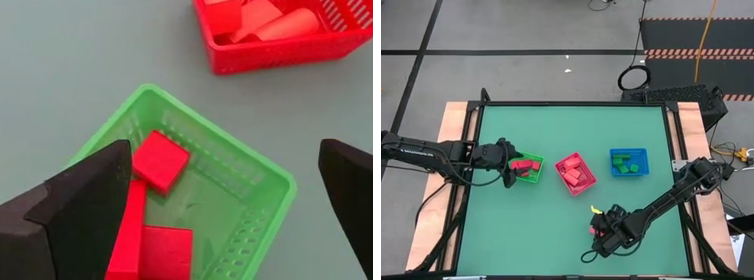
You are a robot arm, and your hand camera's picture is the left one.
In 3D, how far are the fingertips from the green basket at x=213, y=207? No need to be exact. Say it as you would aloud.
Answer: Six inches
